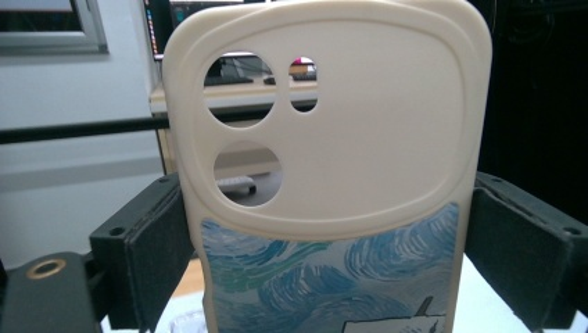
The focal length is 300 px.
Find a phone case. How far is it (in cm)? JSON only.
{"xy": [326, 174], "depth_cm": 7.6}
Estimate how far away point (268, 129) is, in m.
0.072
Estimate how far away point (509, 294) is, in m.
0.075
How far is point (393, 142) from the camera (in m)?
0.074
